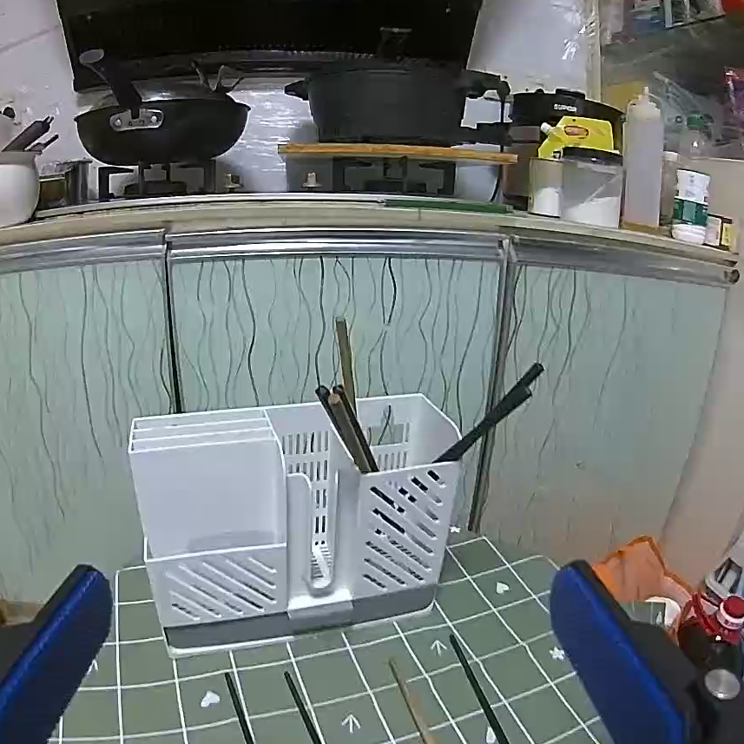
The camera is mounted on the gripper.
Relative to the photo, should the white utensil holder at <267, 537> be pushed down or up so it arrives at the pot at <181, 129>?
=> Up
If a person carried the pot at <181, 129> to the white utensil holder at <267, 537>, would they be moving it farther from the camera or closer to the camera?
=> Closer
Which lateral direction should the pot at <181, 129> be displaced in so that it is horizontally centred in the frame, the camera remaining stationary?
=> Right
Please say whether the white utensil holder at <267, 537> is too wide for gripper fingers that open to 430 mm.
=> No
